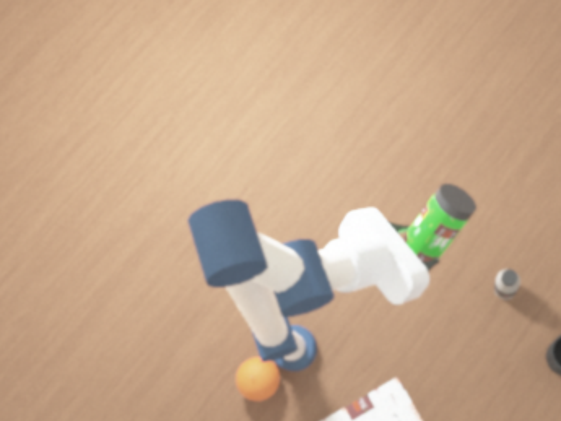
Point [530, 410] is at a depth of 121 cm.
Point [212, 311] lies at roughly 142 cm from the camera.
The actual distance between point [234, 335] and point [217, 296] is close to 9 cm.
The straight-line distance between point [530, 410] and point [70, 319] is 95 cm.
The distance of point [212, 311] from point [83, 408] is about 31 cm.
